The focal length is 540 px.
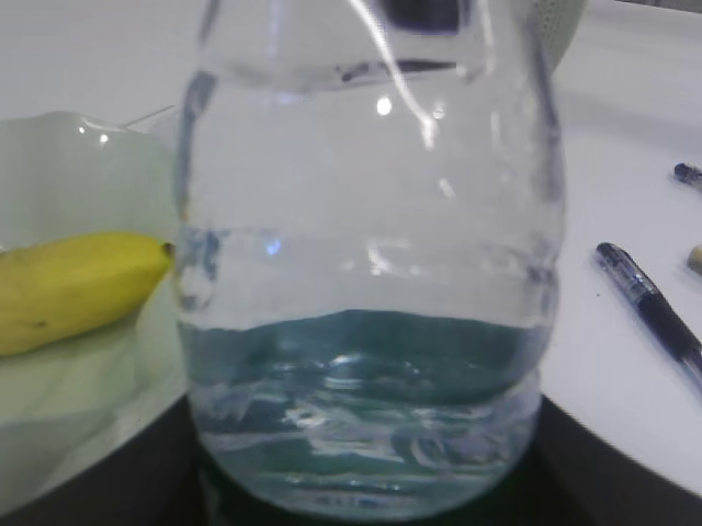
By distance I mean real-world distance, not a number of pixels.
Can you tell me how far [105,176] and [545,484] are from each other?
0.238m

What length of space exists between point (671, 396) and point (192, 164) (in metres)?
0.274

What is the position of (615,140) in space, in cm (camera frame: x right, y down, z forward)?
(17.9, -7.1, 37.0)

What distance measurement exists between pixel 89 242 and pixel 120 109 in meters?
0.232

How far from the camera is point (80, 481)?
0.071 metres

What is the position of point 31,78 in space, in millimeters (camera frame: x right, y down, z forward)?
(-264, -137, 447)

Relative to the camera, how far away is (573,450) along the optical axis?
78mm

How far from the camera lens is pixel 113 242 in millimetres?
205

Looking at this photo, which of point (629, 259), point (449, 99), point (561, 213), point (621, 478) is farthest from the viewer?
point (449, 99)

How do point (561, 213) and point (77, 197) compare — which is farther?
point (561, 213)

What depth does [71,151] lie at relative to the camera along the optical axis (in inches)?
10.16

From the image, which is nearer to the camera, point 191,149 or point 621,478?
point 621,478

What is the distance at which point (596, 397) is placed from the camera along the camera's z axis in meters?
0.203

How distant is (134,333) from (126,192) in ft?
0.240

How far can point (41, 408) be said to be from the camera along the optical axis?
194 mm

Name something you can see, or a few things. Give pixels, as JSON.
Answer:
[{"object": "bottle", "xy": [368, 275]}]

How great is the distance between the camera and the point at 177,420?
8.7 centimetres

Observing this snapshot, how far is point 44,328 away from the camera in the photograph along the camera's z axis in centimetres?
20.1
